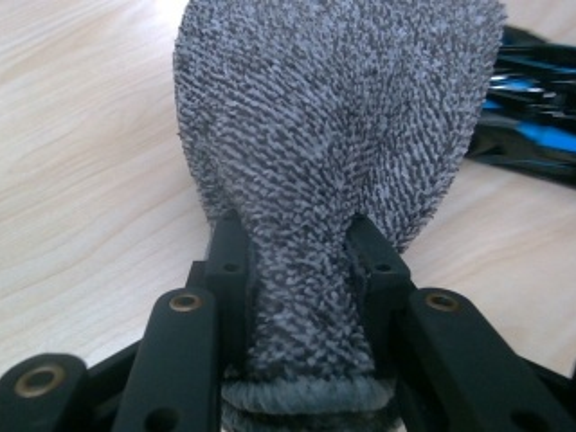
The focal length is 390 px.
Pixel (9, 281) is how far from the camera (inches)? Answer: Approximately 6.5 inches.
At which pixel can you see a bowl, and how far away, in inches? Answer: No bowl in view.
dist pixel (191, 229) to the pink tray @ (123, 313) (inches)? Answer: Not in the image.
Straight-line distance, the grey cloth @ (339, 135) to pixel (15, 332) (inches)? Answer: Approximately 6.4 inches.
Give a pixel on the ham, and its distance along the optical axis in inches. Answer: Not visible.
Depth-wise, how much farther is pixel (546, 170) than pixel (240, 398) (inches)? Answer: Approximately 4.7 inches.
